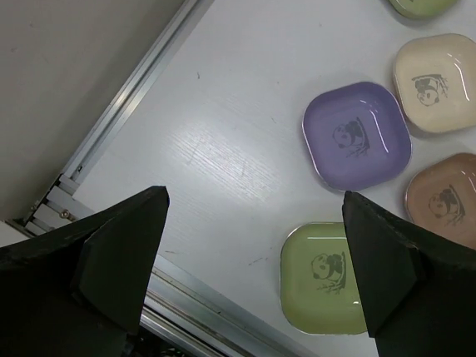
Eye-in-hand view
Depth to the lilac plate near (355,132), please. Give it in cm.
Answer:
48.3 centimetres.
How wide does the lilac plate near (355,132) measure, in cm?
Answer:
13.9 centimetres.
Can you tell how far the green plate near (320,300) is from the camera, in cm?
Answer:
45.0 centimetres.
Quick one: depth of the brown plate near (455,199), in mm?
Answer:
483 millimetres.
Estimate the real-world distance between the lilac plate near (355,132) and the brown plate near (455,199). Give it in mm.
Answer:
179 millimetres.
